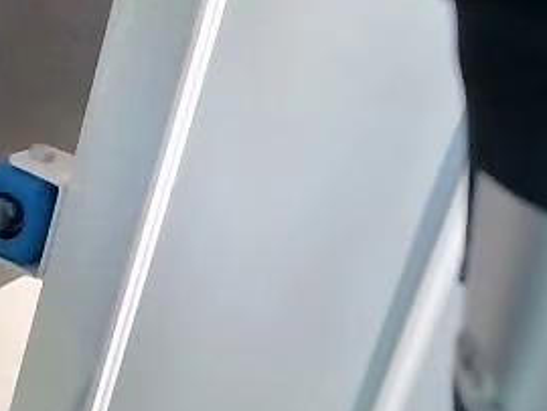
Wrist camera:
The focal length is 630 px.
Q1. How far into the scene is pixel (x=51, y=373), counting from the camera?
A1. 0.349 meters.

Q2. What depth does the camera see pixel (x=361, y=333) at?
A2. 0.257 meters.

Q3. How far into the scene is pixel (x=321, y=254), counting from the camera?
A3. 0.259 meters.

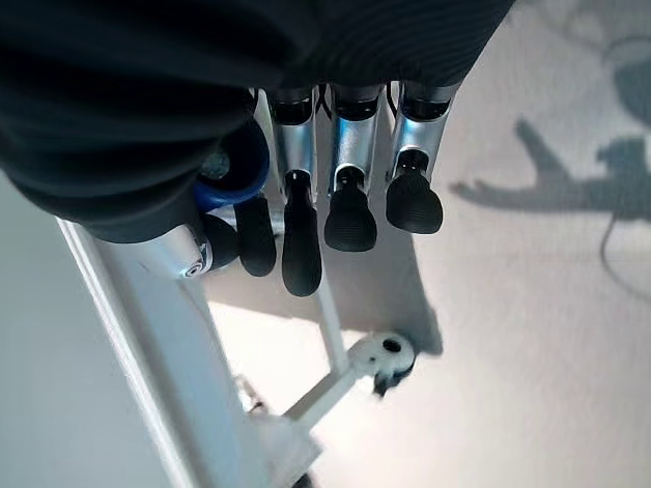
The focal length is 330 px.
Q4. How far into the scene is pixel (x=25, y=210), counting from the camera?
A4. 0.153 meters.

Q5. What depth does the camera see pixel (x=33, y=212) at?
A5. 0.155 meters.

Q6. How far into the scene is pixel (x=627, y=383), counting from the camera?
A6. 0.491 meters.

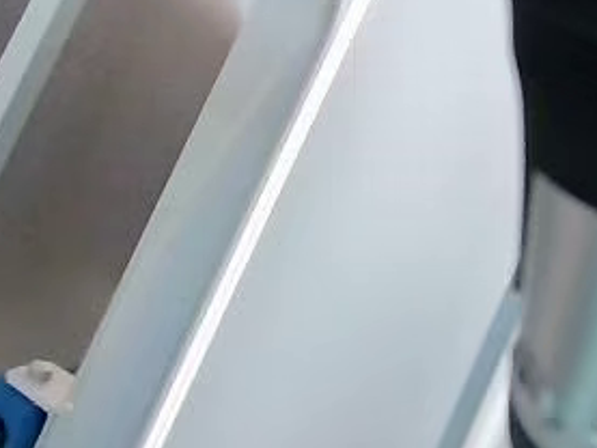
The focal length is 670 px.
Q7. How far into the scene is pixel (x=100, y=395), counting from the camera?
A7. 0.336 meters.

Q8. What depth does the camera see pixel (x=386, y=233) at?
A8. 0.274 meters.

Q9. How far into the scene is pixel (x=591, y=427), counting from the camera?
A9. 0.086 meters.

